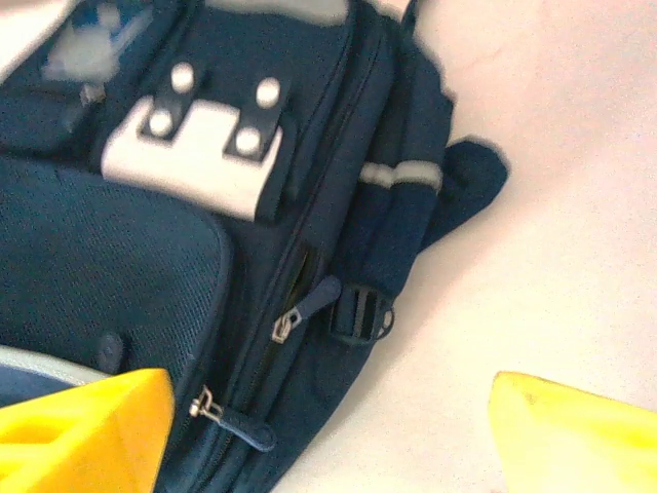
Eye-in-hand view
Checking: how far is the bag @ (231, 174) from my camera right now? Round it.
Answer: 9 inches.
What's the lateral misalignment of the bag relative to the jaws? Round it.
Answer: Close to 2 inches left.
